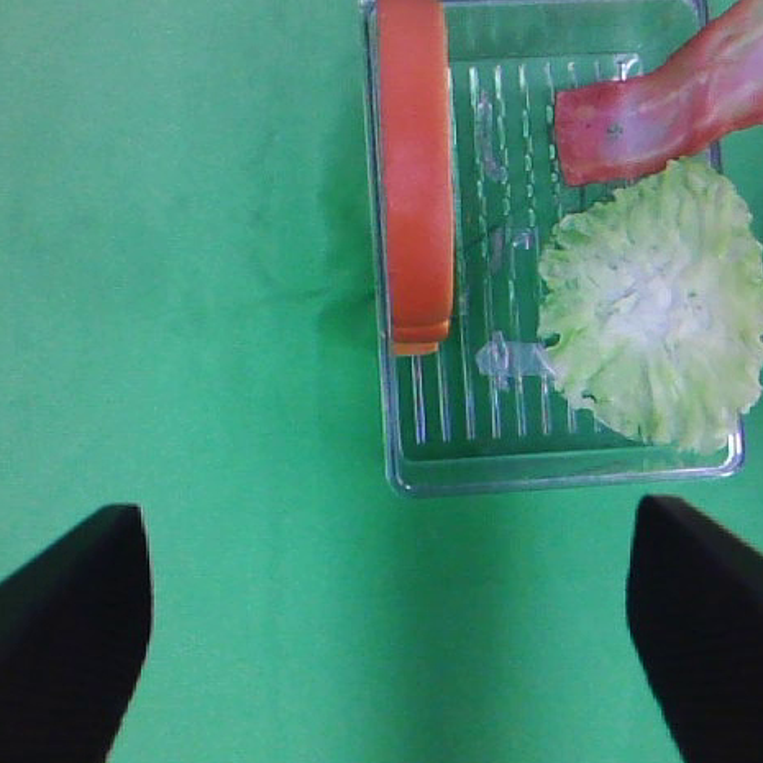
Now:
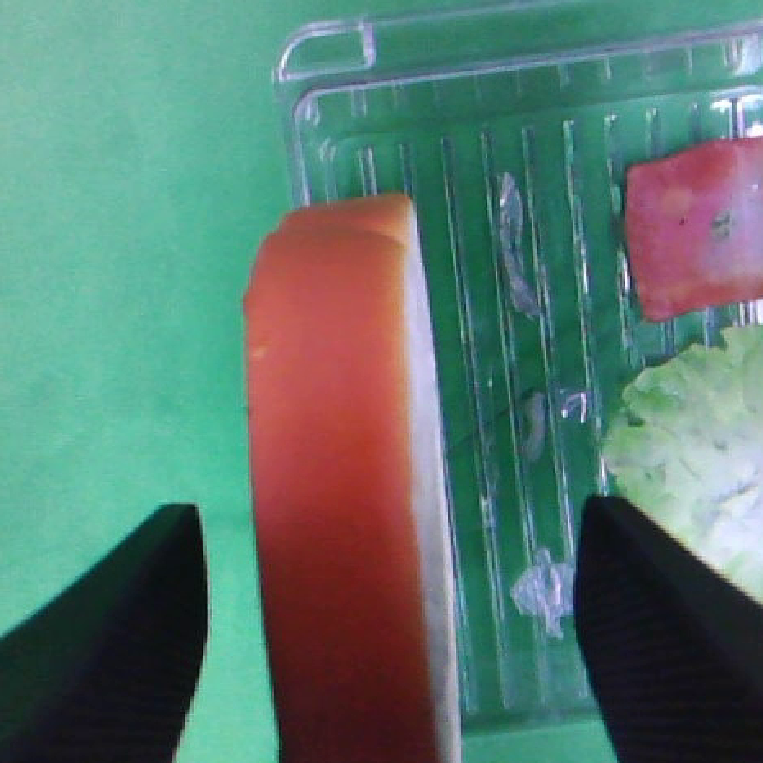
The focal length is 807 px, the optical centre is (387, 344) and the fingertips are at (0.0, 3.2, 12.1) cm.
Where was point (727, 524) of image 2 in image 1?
[617, 318]
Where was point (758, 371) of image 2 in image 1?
[635, 215]
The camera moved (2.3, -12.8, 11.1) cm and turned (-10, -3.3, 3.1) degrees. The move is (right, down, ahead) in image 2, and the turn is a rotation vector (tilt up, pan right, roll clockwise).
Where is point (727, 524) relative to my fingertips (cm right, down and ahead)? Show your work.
Same point in image 1: (617, 318)
Lens distortion: small
Without the rotation = (617, 318) rotated by (10, 3.3, -3.1) degrees = (668, 159)
Disparity in y = 159 - 524 = -365 px
Pixels from centre = 159 - 344 = -185 px
Depth = (focal length * move down - pixels from centre * move ahead) / disparity = (807 * (-12.8) - (-185) * 11.1) / (-365) = (-10329.6 - (-2053.5)) / (-365) = -8276.1 / (-365) = 22.7 cm
Right of the camera = (x - centre x) * depth / focal length = (727 - 387) * 22.7 / 807 = 9.6 cm
Down from the camera = (y - centre y) * depth / focal length = (524 - 344) * 22.7 / 807 = 5.1 cm
From the fingertips = (right, down, depth) - fingertips = (9.6, 5.1, 22.7) - (0.0, 3.2, 12.1) = (9.6, 1.9, 10.6) cm
Between the fingers? no
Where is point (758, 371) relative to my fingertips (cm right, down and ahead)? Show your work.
Same point in image 1: (635, 215)
Lens distortion: small
Without the rotation = (635, 215) rotated by (10, 3.3, -3.1) degrees = (688, 45)
Disparity in y = 45 - 371 = -326 px
Pixels from centre = 45 - 344 = -299 px
Depth = (focal length * move down - pixels from centre * move ahead) / disparity = (807 * (-12.8) - (-299) * 11.1) / (-326) = (-10329.6 - (-3318.9)) / (-326) = -7010.7 / (-326) = 21.5 cm
Right of the camera = (x - centre x) * depth / focal length = (758 - 387) * 21.5 / 807 = 9.9 cm
Down from the camera = (y - centre y) * depth / focal length = (371 - 344) * 21.5 / 807 = 0.7 cm
From the fingertips = (right, down, depth) - fingertips = (9.9, 0.7, 21.5) - (0.0, 3.2, 12.1) = (9.9, -2.5, 9.4) cm
Between the fingers? no
